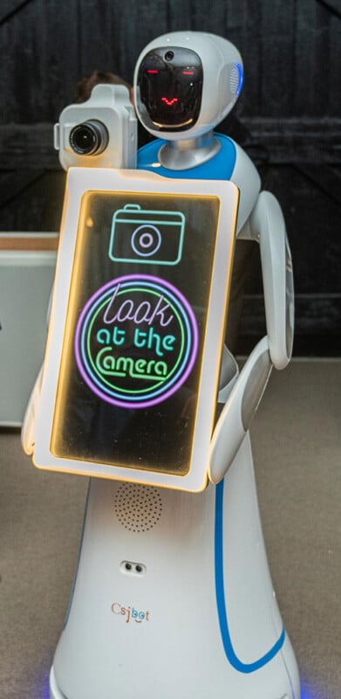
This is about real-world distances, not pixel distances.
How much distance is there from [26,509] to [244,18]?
278 centimetres

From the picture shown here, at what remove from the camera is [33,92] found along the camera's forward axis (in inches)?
167

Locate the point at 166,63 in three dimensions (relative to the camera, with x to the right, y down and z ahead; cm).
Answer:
(-1, -46, 130)

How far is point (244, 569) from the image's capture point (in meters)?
1.49

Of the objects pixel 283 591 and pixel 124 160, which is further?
pixel 283 591

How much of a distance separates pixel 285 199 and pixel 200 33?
3.01 metres

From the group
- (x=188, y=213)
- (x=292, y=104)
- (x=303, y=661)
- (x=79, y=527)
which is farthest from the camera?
(x=292, y=104)

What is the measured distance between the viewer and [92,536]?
149 cm

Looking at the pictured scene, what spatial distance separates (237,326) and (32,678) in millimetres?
1891

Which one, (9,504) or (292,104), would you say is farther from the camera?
(292,104)

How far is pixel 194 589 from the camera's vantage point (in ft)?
4.65

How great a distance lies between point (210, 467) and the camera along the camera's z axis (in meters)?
1.27

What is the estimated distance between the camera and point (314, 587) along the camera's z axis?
2119 millimetres

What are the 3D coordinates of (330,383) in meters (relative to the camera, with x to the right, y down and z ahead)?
(0.76, 0.16, 3.88)

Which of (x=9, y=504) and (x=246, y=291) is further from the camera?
(x=246, y=291)

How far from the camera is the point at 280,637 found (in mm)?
1583

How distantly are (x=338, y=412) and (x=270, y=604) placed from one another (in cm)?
197

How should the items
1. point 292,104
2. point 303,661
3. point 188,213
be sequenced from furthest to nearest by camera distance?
point 292,104
point 303,661
point 188,213

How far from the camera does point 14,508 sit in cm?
257

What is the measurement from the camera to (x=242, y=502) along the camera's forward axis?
1495 mm

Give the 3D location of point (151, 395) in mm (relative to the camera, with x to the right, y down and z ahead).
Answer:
(-31, 73, 1299)

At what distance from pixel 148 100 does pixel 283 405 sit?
7.82 feet

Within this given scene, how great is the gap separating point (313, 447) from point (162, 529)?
175 cm
